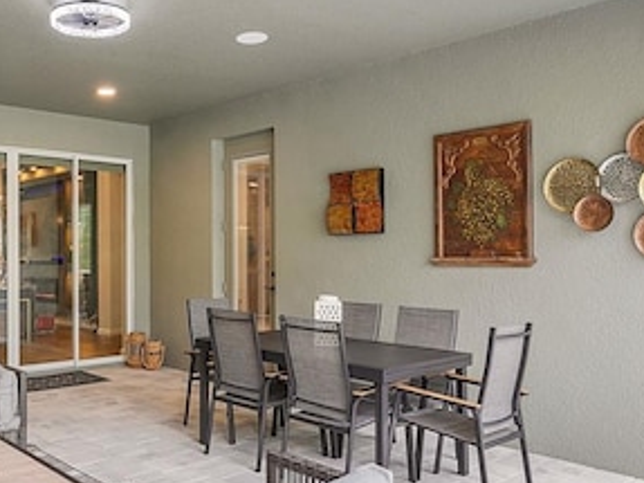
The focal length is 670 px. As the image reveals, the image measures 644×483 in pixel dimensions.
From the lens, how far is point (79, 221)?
7.23 metres

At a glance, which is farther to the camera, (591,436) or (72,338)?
(72,338)

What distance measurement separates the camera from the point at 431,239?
5.29 m

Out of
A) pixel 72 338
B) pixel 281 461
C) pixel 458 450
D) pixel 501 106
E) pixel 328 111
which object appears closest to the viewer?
pixel 281 461

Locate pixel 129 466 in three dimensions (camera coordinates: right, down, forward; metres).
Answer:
(-1.19, 1.39, 3.94)

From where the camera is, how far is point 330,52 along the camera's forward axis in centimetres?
525

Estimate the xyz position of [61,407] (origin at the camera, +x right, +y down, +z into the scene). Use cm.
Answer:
(-219, 141, 527)

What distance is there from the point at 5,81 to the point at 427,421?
4.47 metres

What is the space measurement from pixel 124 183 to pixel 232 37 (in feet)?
11.2

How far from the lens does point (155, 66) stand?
5.32m

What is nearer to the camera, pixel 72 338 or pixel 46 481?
pixel 46 481

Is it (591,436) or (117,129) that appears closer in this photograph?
(591,436)

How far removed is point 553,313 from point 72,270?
194 inches

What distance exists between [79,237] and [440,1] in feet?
15.6

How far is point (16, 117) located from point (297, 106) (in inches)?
116

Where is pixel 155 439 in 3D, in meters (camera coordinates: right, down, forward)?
(-1.18, 1.40, 4.55)

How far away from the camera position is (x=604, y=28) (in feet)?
14.9

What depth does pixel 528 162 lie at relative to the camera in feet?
15.8

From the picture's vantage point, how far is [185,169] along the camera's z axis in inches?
285

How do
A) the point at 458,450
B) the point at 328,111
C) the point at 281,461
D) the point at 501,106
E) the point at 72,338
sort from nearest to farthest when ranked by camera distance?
the point at 281,461 < the point at 458,450 < the point at 501,106 < the point at 328,111 < the point at 72,338

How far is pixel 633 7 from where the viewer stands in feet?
14.6

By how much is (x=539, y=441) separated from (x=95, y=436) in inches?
118

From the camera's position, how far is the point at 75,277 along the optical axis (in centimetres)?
717
